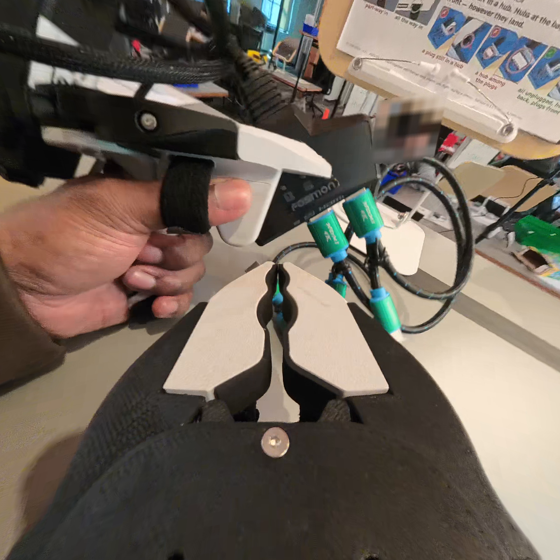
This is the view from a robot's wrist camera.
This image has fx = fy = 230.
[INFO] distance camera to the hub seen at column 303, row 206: 5.7 in
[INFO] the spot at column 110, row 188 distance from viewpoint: 4.1 in
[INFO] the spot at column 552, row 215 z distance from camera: 103.1 in
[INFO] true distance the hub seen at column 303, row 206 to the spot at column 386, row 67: 11.6 in
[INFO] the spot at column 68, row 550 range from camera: 1.5 in
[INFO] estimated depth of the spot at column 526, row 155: 10.9 in
